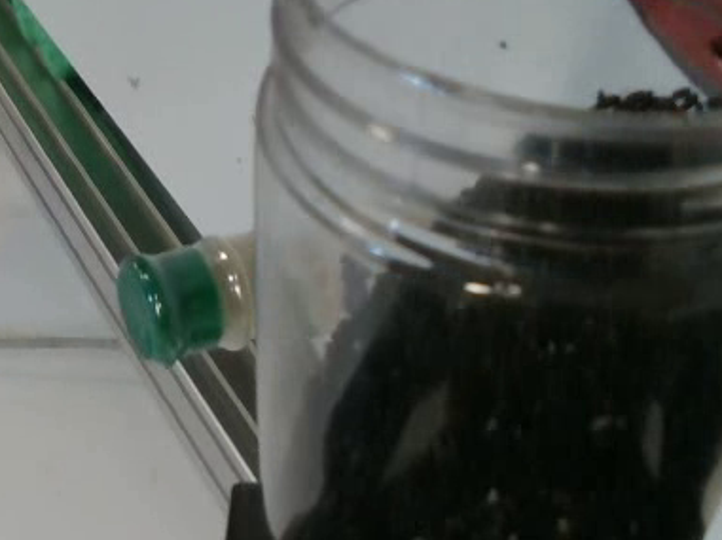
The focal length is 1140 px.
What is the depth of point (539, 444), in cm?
12.3
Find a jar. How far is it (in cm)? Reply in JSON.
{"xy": [489, 444], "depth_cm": 12.4}
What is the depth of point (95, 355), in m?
0.784
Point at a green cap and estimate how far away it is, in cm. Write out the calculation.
Pixel: (169, 292)
Endpoints: (159, 254), (184, 353)
Span in the image = sqrt((184 - 159)^2 + (353 - 254)^2) = 102 px
Real span ≈ 3.2 cm
Distance = focal length * real span / span in the image = 1140 * 3.2 / 102 = 35.8 cm
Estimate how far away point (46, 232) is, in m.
0.871
